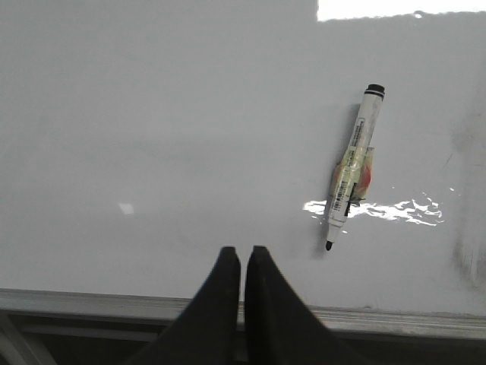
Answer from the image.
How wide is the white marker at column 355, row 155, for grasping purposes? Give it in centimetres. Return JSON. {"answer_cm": 1.7}
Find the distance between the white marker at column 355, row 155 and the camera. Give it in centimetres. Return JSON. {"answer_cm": 29.7}
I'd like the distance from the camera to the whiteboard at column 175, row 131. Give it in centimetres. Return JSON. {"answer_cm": 34.0}
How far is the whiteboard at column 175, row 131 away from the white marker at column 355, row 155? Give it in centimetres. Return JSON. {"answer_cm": 15.8}
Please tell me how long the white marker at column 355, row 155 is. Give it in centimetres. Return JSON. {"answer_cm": 13.3}
